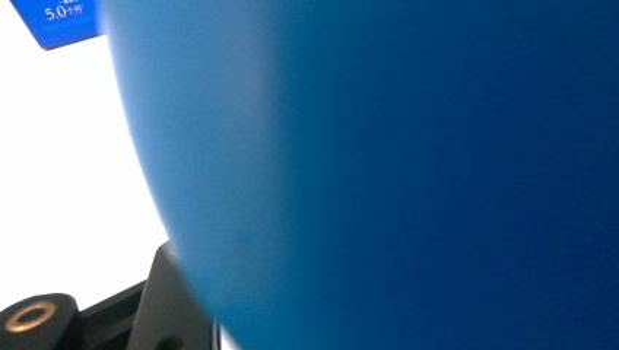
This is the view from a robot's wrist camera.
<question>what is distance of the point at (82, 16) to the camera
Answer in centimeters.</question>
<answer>32.3</answer>
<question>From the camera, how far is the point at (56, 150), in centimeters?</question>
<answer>22.8</answer>
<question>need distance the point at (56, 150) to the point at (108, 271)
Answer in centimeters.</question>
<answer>12.0</answer>
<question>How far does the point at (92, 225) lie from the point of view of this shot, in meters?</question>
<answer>0.187</answer>
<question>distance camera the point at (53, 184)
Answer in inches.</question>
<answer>8.2</answer>
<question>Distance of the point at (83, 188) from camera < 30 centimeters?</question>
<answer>yes</answer>
